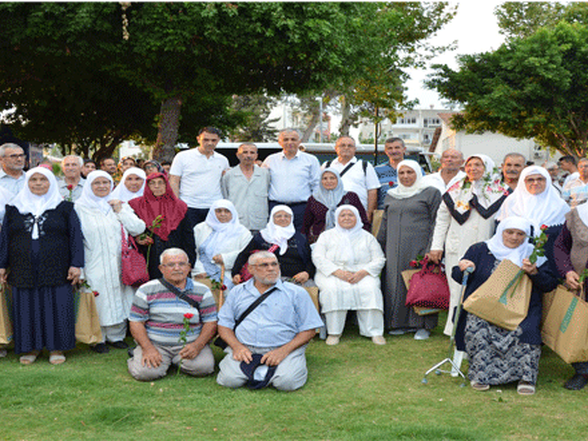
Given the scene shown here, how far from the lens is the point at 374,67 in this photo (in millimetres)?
18943

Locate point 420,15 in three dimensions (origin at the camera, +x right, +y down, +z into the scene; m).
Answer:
(4.47, -7.25, 22.72)

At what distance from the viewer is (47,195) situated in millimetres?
5709

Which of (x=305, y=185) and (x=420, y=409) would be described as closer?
(x=420, y=409)

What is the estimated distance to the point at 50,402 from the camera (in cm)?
463

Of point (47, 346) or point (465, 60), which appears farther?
point (465, 60)

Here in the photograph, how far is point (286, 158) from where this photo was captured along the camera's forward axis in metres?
7.22

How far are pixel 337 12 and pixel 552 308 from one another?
36.3 ft

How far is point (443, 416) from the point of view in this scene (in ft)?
14.0

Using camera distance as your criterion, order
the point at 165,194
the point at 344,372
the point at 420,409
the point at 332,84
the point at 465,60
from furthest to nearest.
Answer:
the point at 465,60 → the point at 332,84 → the point at 165,194 → the point at 344,372 → the point at 420,409

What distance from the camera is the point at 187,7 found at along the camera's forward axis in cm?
1380

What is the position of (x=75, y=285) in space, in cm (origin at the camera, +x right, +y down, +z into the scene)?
(-199, 59, 594)

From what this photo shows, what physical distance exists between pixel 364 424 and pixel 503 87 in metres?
22.0

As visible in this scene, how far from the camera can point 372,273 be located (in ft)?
21.4

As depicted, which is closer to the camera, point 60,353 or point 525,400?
point 525,400

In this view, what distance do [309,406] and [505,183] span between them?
2.93 metres

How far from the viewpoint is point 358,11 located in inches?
628

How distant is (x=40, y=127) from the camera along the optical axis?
78.8 ft

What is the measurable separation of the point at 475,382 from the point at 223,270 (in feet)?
8.98

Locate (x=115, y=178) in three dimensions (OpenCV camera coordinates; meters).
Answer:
(-2.74, -0.65, 10.02)

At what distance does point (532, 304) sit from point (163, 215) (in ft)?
11.6

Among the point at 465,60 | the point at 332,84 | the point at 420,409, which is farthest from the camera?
the point at 465,60

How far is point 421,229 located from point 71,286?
340cm
